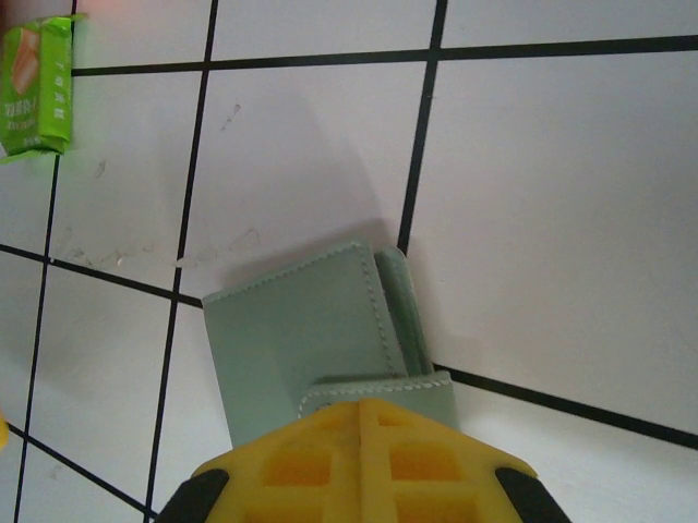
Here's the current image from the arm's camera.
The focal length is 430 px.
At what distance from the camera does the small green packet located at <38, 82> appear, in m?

0.21 metres

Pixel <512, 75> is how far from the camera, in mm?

128 millimetres

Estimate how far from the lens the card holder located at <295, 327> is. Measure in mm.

140 millimetres

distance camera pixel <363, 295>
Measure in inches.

5 inches

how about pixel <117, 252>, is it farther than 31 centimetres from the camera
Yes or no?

No

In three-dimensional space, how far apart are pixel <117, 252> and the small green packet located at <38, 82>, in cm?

9 centimetres

